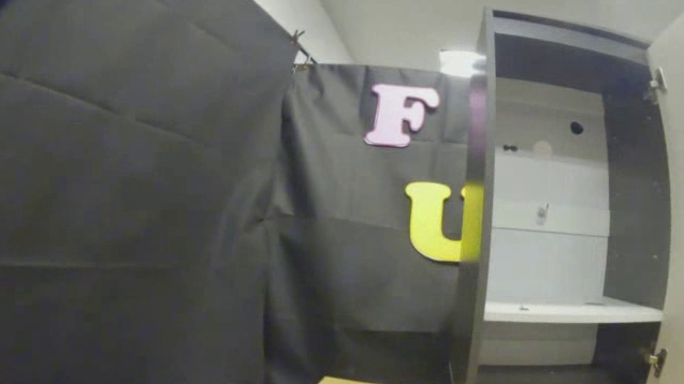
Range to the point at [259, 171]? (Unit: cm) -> 128
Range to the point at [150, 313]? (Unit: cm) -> 75
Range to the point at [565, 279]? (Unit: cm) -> 68
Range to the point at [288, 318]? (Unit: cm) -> 115
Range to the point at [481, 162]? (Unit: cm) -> 55
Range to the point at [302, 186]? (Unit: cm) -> 132
